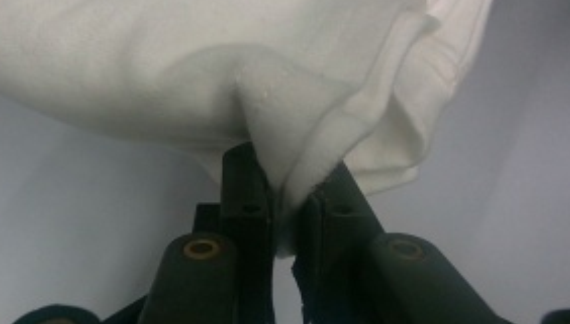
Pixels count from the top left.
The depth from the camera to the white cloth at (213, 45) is 95 mm.
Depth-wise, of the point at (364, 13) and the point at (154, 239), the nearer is the point at (364, 13).
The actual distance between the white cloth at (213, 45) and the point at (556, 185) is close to 162 mm.
